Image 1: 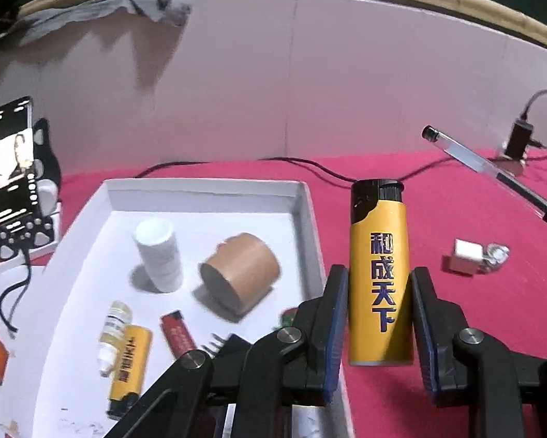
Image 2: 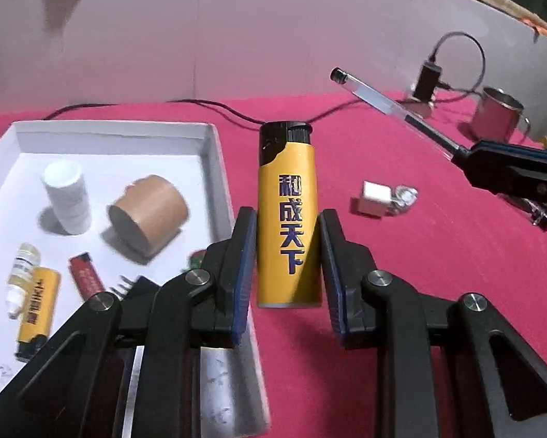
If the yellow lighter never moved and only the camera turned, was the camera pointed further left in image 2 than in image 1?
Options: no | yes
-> no
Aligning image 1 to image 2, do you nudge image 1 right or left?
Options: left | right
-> left
